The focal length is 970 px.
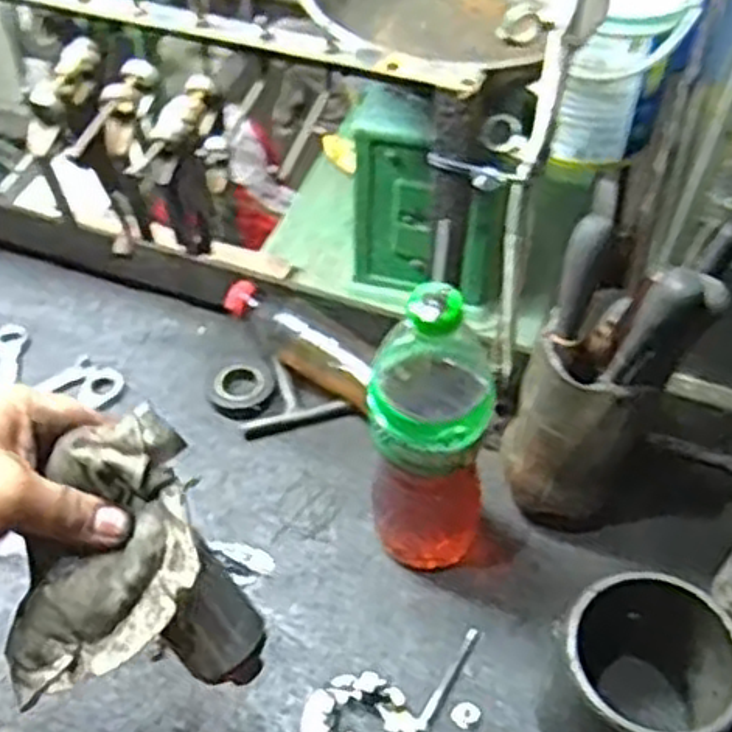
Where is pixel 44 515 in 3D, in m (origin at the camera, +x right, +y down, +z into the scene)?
(-0.148, 0.069, 0.438)

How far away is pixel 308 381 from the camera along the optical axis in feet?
2.75

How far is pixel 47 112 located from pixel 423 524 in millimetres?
389

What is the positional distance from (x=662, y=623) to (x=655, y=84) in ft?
2.03

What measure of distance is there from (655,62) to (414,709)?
70.9cm

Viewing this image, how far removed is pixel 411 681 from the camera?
0.69m

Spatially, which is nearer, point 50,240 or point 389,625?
point 389,625

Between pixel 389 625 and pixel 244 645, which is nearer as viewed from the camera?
pixel 244 645

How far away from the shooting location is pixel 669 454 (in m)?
0.81

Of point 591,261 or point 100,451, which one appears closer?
point 100,451

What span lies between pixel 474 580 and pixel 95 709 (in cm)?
29.6

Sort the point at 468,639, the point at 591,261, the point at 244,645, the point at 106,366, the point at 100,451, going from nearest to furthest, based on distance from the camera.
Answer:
the point at 100,451, the point at 244,645, the point at 591,261, the point at 468,639, the point at 106,366

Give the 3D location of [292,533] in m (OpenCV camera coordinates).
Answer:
(-0.059, 0.134, 0.767)

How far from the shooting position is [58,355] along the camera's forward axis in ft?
2.89

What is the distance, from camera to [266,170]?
171.9 cm

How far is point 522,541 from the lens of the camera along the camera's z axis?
0.76m

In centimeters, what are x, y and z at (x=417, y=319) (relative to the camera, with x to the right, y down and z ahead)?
(2.9, -2.6, 54.7)

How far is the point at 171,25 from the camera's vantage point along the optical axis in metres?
0.64

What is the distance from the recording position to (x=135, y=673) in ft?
2.26

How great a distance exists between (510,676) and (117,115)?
47.9cm

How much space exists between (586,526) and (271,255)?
1.542 feet

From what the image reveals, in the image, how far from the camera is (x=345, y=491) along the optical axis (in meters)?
0.79

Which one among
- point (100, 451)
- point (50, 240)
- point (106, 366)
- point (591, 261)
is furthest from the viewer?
point (50, 240)
